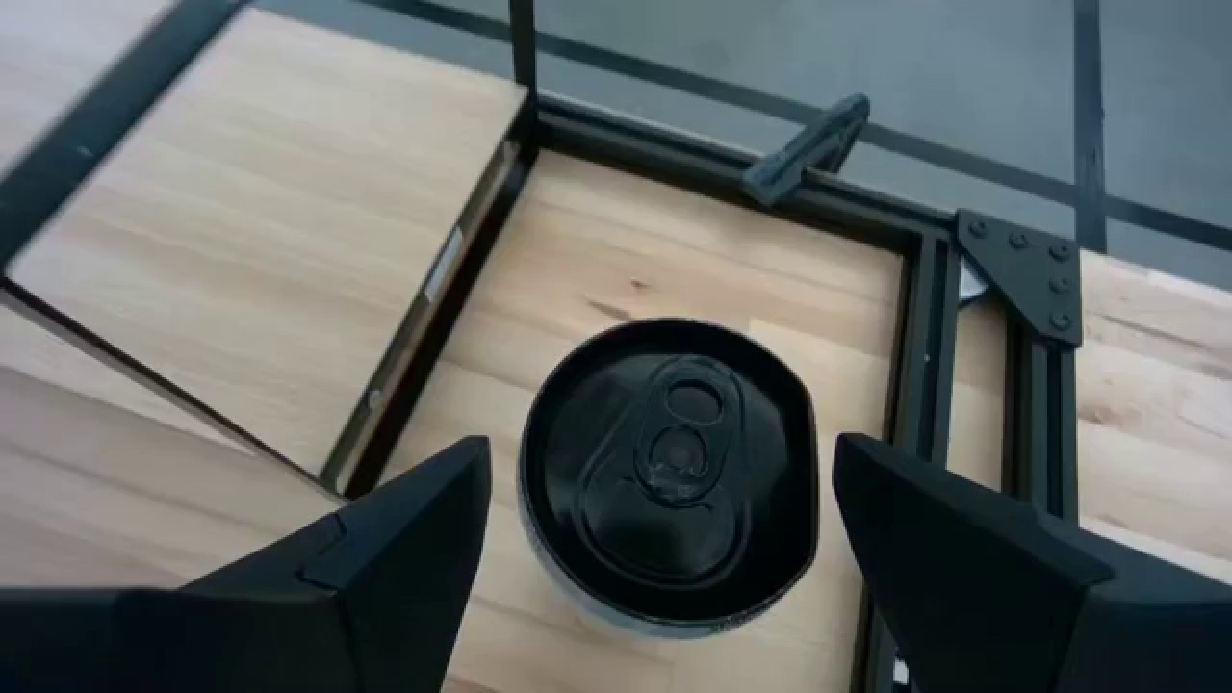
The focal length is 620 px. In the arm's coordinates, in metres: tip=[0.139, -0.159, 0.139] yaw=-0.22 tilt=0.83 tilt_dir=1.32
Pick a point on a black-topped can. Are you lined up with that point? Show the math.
Black-topped can: pixel (670, 472)
Going straight down, the gripper lands at: (670, 455)
Error right in the image ≈ 0.000 m
Error up in the image ≈ -0.003 m
Image right, in the arm's axes = (cos(yaw), sin(yaw)) = (cos(-0.22), sin(-0.22)) = (0.976, -0.218)
Image up, in the arm's axes = (-sin(yaw), cos(yaw)) = (0.218, 0.976)
Move = error right × image right + error up × image up = 0.000 × (0.976, -0.218) + (-0.003) × (0.218, 0.976) = (-0.001, -0.003) m
Target = tip + move = (0.139, -0.159) + (-0.001, -0.003) = (0.138, -0.162) m
Distance to move = √((-0.001)² + (-0.003)²) = 0.003 m
Lined up (within 0.02 m)? 0.003 < 0.02, so yes
